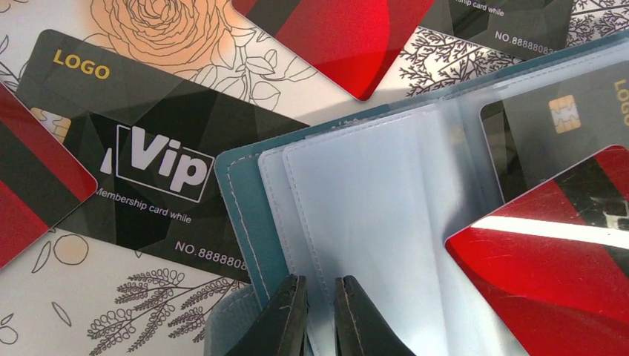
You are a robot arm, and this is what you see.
For the black Vip card at (149,124) to come early in a sideways sweep across the picture, which side should the sweep start on, right or left?
Answer: left
Moving the red card at (47,182) only sideways to close the gap with the black Vip card at (149,124), does it go right or left?
Answer: right
